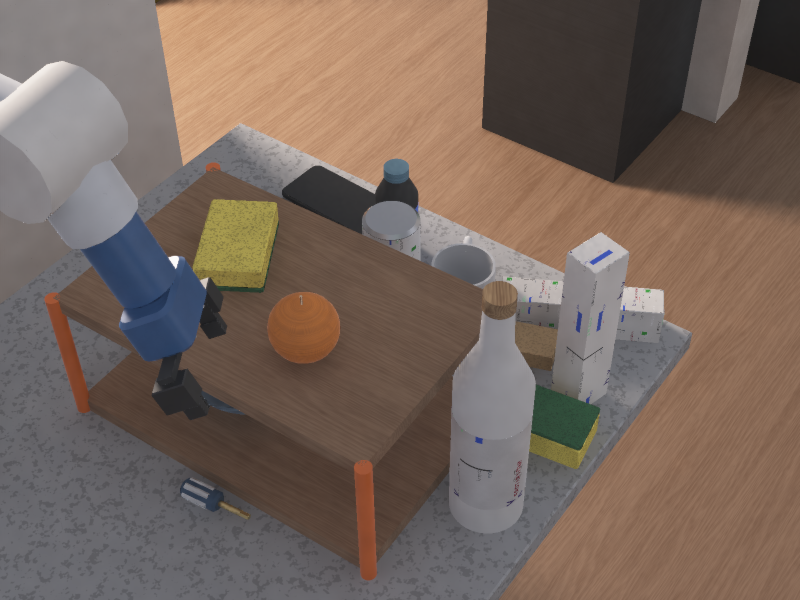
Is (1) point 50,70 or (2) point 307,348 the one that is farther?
(2) point 307,348

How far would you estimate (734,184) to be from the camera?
255.0 centimetres

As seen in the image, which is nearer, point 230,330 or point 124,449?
point 230,330

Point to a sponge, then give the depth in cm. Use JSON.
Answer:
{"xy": [237, 244], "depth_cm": 124.4}

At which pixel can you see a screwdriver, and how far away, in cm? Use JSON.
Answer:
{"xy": [207, 497], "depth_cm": 124.4}

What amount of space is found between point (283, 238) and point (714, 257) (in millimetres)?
1322

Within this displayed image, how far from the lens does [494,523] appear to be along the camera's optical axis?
122.4 centimetres

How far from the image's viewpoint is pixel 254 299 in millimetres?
1232

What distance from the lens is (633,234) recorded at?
96.27 inches

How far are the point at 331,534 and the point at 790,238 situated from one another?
151.7 centimetres

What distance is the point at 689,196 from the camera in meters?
2.525

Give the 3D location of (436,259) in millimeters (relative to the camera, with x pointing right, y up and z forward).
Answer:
(42, 46, 1414)

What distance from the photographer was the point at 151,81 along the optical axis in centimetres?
175.3

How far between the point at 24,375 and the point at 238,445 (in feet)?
0.915

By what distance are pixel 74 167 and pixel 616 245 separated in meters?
0.598

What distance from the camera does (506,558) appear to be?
3.987 feet

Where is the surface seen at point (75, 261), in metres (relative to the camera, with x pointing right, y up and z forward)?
(-0.399, 0.047, 1.522)

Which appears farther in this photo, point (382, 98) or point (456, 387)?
point (382, 98)

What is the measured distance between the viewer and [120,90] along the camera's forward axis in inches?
67.23
